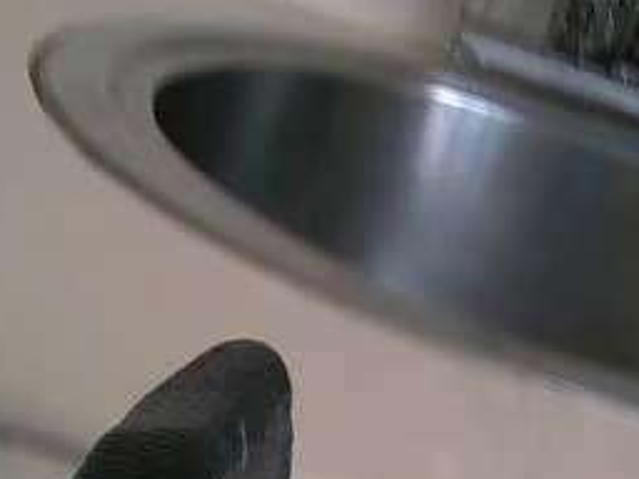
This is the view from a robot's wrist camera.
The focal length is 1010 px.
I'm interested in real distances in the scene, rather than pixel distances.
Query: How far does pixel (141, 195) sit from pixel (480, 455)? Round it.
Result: roughly 5 in
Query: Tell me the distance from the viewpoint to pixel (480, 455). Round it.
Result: roughly 8 in
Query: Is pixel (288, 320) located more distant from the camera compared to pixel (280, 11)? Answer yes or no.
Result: no
